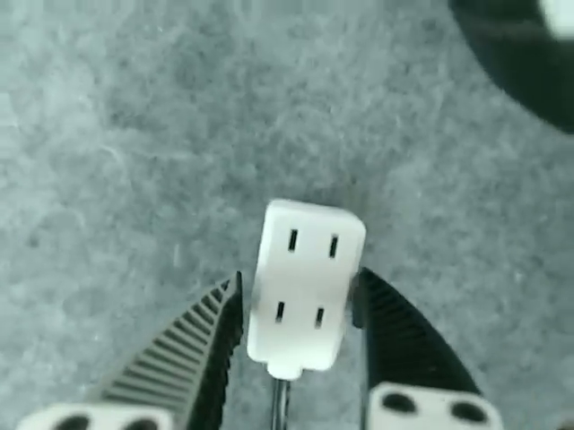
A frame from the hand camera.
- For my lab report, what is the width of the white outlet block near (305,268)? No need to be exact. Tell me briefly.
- The real-world width of the white outlet block near (305,268) is close to 0.03 m.
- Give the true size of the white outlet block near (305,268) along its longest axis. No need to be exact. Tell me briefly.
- At full length, the white outlet block near (305,268) measures close to 0.05 m.
